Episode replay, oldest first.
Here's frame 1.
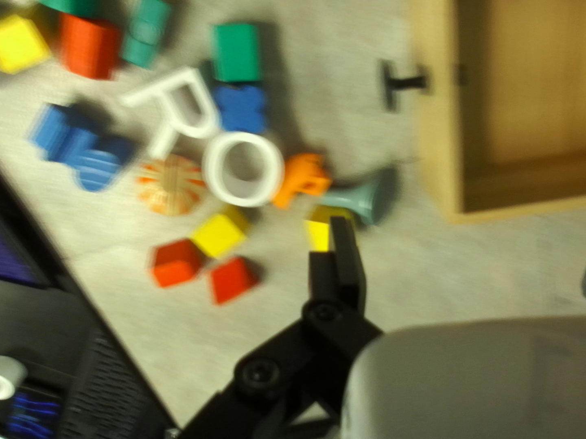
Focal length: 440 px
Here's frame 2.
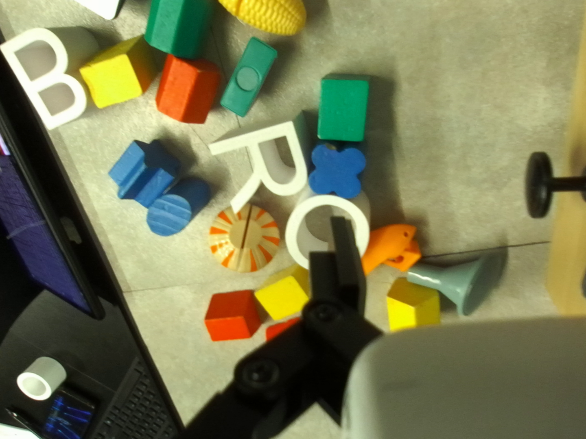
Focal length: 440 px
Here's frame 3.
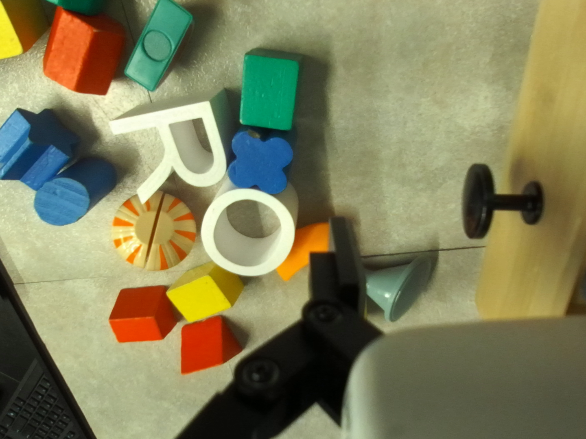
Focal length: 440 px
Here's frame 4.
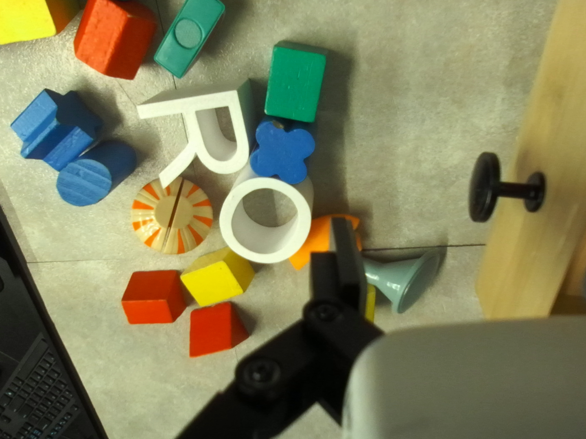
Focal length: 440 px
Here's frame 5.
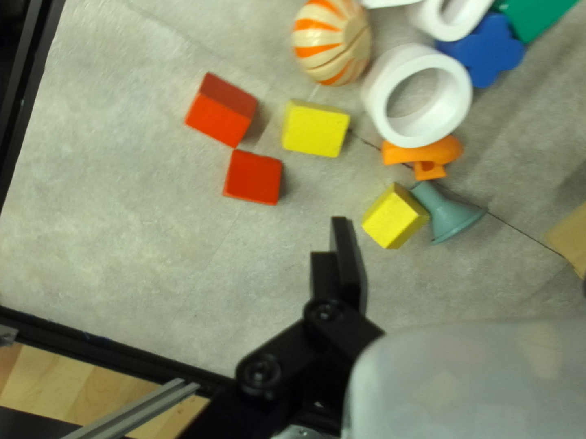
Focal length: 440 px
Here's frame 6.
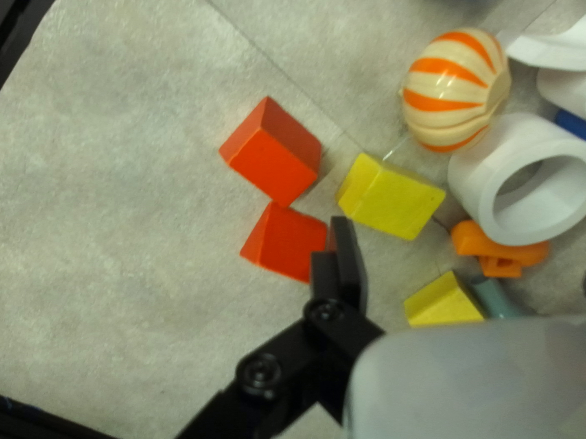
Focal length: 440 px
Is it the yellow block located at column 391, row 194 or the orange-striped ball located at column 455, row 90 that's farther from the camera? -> The yellow block.
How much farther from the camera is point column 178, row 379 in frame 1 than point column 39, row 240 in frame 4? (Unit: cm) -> 16.7 cm.
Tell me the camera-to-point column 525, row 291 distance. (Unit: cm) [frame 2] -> Approximately 35.3 cm.
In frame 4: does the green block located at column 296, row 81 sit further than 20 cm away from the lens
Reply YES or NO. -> YES.
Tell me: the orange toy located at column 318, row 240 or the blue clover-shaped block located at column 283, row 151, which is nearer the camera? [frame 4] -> The blue clover-shaped block.
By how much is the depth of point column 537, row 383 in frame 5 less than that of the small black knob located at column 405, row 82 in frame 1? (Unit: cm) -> 19.6 cm.
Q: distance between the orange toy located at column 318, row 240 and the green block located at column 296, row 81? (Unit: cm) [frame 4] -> Approximately 11.3 cm.
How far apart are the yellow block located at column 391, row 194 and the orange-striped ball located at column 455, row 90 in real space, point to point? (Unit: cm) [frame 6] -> Approximately 5.9 cm.
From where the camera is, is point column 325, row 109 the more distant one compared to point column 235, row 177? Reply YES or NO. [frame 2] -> NO.
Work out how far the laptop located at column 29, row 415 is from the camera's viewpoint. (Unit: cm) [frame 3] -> Approximately 73.0 cm.
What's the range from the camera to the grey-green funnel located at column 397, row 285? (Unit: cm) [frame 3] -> Approximately 29.6 cm.
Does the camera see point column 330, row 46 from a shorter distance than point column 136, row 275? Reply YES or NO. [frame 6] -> YES.
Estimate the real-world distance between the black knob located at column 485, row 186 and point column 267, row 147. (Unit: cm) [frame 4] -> Approximately 13.3 cm.
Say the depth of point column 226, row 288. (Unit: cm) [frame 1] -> Approximately 43.8 cm.
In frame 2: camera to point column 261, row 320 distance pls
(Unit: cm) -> Approximately 41.6 cm.
